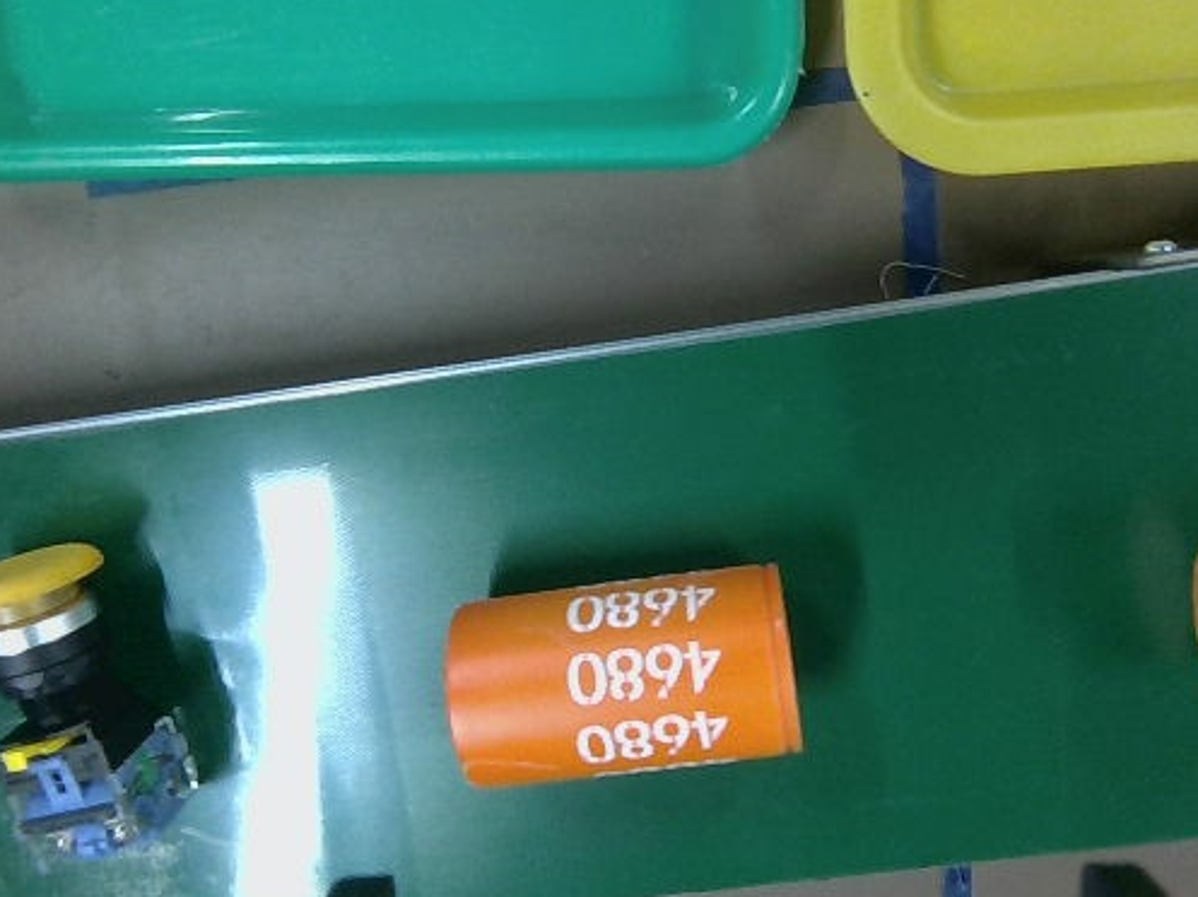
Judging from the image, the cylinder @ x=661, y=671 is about 80 millimetres long.
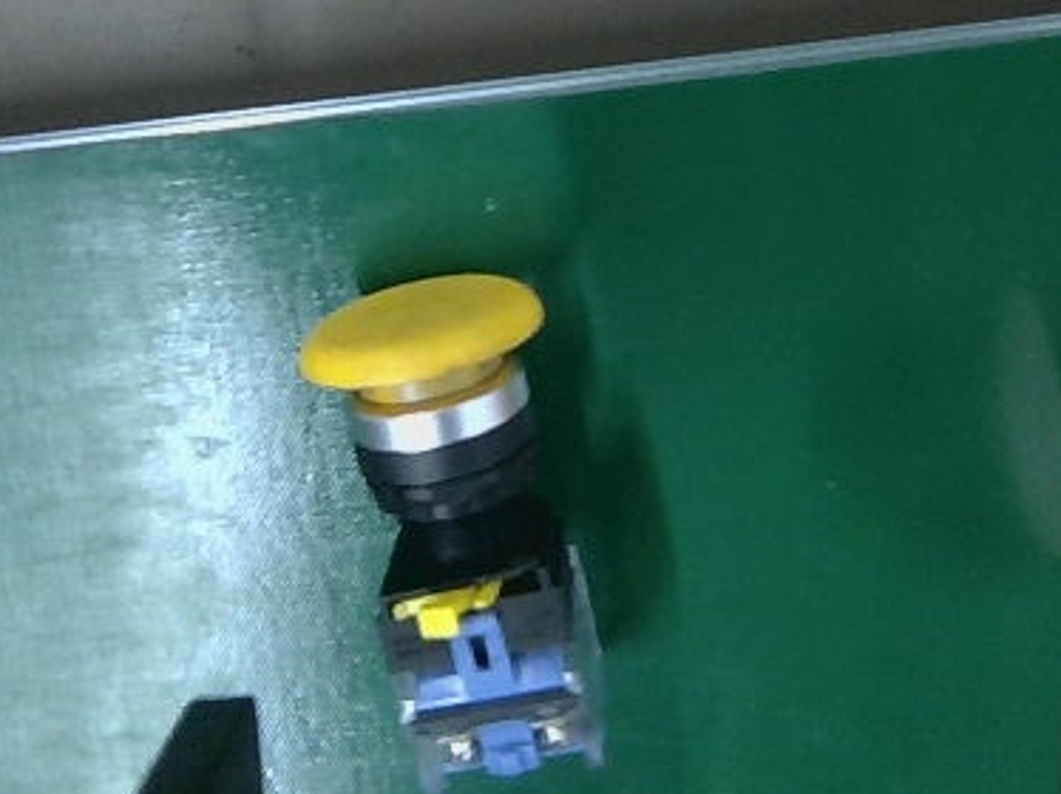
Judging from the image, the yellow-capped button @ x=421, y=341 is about 39 millimetres long.
